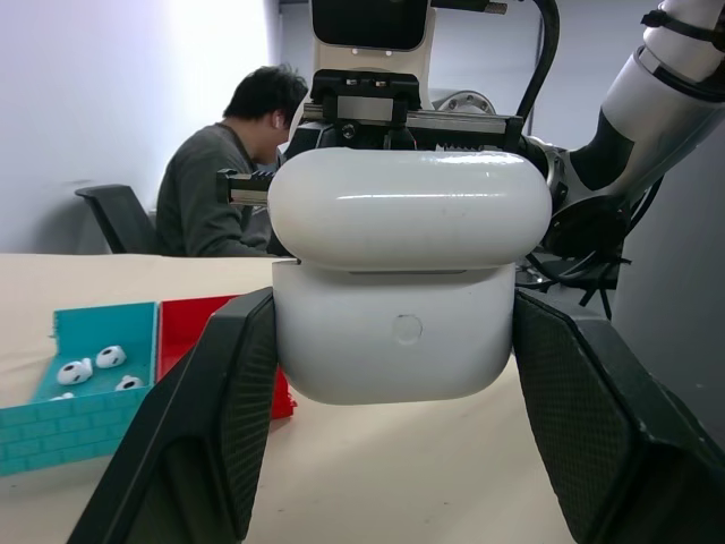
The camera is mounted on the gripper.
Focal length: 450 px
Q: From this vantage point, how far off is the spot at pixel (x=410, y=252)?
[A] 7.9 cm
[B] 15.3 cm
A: A
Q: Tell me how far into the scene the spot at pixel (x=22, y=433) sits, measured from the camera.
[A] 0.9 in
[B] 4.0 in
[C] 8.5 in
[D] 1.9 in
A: C
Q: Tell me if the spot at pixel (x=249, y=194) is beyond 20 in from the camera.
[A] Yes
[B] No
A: B
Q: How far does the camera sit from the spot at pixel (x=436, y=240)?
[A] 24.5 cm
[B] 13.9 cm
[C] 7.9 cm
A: C
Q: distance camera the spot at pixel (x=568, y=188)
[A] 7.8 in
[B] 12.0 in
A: B
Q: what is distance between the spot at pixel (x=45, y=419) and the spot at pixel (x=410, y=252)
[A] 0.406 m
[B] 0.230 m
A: B
